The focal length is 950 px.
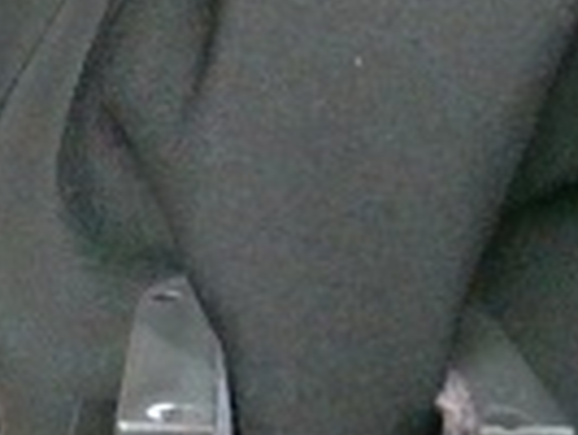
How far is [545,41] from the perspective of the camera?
84 millimetres

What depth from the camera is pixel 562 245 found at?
11.2 centimetres

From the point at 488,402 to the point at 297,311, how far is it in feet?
0.057

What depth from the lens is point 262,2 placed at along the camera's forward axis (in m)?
0.081

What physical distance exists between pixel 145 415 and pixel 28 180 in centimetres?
8.3

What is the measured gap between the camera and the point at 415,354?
81mm

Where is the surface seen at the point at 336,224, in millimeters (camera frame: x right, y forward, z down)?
(4, 81, 1)

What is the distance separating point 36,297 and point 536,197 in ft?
0.237

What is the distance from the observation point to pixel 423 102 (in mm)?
82

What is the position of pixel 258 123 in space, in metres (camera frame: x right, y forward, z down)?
(-0.003, 0.081, -0.008)

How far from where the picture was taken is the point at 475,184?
0.083m

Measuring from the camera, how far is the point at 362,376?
3.18 inches

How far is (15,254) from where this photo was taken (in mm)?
144

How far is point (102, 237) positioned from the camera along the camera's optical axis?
0.449ft

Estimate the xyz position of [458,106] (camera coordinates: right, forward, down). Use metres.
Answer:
(0.014, 0.083, -0.009)
